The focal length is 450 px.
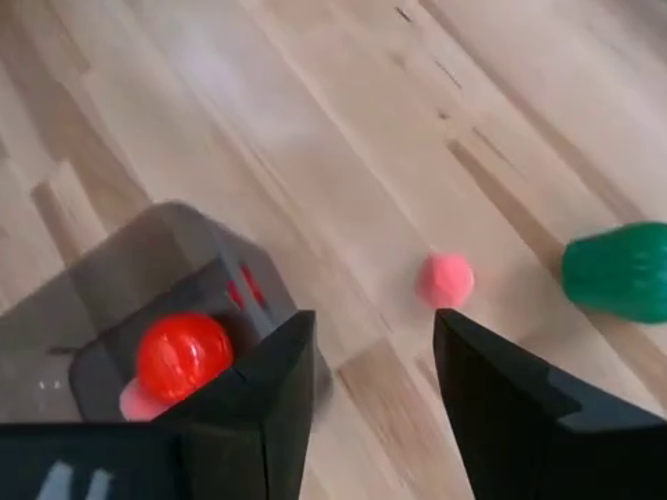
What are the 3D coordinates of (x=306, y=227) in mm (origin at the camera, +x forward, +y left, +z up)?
(287, 17, 14)

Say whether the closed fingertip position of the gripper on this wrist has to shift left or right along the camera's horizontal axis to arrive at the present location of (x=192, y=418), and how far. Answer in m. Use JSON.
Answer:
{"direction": "left", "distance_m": 0.030}

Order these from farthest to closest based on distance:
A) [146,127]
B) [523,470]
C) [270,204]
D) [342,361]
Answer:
1. [146,127]
2. [270,204]
3. [342,361]
4. [523,470]

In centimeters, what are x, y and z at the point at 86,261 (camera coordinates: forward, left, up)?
(23.6, 12.9, -0.6)

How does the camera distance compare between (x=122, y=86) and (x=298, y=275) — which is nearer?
(x=298, y=275)

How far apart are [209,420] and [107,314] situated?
28.4 centimetres

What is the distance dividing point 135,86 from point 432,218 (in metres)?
0.244

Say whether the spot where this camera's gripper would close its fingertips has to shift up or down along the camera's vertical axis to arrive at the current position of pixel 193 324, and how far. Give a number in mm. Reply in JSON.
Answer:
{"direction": "down", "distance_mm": 24}

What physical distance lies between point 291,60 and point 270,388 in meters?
0.281

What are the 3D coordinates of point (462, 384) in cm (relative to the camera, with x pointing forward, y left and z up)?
(8.7, -2.5, -2.6)

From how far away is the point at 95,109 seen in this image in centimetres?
34.9

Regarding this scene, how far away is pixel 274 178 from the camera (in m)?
0.298

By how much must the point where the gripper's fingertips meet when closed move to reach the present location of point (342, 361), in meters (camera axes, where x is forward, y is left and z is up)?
(0.162, 0.006, -0.048)

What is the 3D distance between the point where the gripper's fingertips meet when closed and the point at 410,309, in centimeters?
15.8

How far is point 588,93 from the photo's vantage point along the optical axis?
0.248m

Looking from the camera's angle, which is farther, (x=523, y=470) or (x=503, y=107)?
(x=503, y=107)

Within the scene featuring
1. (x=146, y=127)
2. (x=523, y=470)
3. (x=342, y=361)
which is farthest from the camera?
(x=146, y=127)

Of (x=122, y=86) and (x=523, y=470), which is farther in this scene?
(x=122, y=86)

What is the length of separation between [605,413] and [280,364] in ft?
0.157

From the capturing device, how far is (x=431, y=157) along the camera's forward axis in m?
0.270

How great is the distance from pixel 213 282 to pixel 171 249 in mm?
42

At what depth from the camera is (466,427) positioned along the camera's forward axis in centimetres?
8.5

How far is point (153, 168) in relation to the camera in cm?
32.6

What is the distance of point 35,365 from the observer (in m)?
0.300

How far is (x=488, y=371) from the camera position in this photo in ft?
0.244

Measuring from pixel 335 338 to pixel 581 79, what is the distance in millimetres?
204

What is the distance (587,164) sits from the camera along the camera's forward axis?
0.802 feet
